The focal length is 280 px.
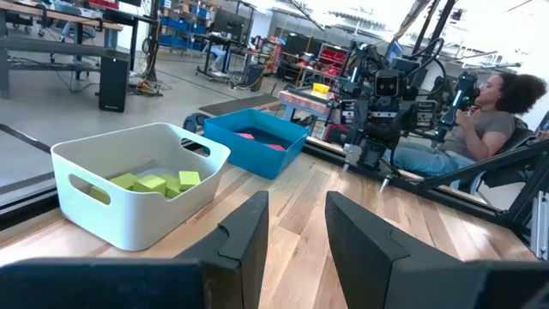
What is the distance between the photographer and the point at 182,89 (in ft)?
16.017

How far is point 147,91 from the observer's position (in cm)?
411.1

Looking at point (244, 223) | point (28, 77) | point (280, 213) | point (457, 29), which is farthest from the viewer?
point (457, 29)

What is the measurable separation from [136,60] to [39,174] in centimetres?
353.7

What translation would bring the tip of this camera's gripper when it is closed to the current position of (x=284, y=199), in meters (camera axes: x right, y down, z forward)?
(0.004, 0.057, 0.390)

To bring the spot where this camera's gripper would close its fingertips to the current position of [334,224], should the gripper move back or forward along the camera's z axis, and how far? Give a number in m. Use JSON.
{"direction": "back", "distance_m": 0.017}

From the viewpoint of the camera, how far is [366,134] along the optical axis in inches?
28.63

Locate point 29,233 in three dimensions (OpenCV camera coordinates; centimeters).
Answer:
(-25.6, 8.0, 28.5)

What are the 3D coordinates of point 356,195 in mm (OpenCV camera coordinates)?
(173, 82, 602)

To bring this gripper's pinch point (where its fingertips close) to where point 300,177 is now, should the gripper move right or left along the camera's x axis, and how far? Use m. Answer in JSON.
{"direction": "right", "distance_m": 0.043}

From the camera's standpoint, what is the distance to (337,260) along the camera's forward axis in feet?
0.297

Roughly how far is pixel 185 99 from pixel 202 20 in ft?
4.973

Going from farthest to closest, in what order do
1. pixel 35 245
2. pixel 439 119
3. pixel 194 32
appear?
pixel 194 32 > pixel 439 119 > pixel 35 245

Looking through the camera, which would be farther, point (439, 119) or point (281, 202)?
point (439, 119)

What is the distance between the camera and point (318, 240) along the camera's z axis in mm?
414

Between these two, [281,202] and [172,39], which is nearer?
[281,202]

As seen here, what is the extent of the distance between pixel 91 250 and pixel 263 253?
0.922 ft

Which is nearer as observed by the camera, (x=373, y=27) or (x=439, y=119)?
(x=439, y=119)

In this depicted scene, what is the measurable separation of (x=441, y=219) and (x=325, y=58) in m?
4.317

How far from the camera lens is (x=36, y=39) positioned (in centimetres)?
285.5

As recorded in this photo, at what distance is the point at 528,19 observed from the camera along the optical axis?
144.91 inches

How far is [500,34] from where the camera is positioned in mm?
3806

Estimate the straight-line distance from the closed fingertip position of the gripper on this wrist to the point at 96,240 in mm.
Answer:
291

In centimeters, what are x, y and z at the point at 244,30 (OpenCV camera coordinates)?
(-56.2, -219.5, 479.7)

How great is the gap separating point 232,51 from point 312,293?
17.545 ft

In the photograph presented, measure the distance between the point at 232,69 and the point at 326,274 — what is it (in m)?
5.352

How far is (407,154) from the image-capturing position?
0.740 m
